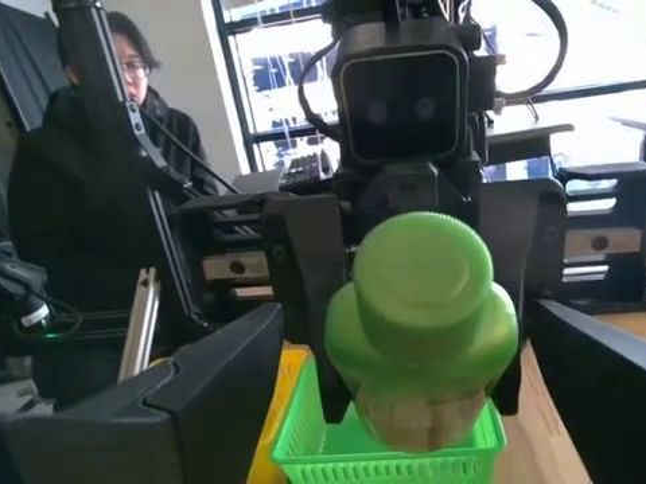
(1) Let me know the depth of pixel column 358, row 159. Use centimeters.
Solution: 17.8 centimetres
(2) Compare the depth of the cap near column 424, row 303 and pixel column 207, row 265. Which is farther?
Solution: pixel column 207, row 265
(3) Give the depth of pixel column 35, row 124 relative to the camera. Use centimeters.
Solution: 230.2 centimetres
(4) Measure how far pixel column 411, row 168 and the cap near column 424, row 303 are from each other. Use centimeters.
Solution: 11.7 centimetres
